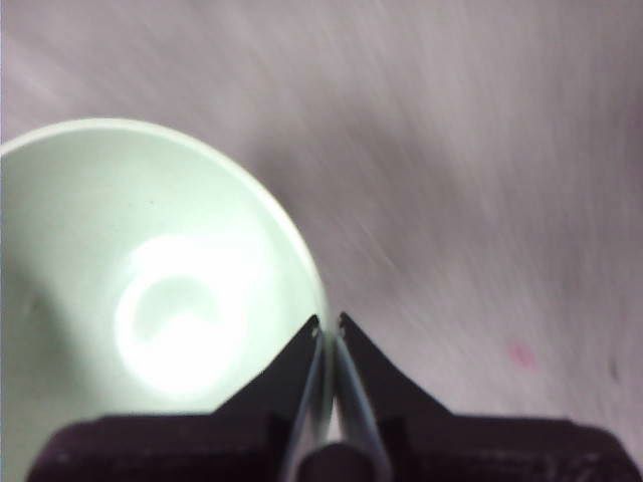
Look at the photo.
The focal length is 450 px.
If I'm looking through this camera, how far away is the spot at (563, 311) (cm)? 20.9 cm
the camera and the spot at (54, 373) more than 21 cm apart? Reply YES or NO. NO
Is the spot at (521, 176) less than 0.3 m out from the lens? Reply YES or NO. YES
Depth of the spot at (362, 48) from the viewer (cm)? 26.0 cm
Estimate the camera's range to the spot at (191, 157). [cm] 14.6 cm
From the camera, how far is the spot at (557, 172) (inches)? 8.7 in
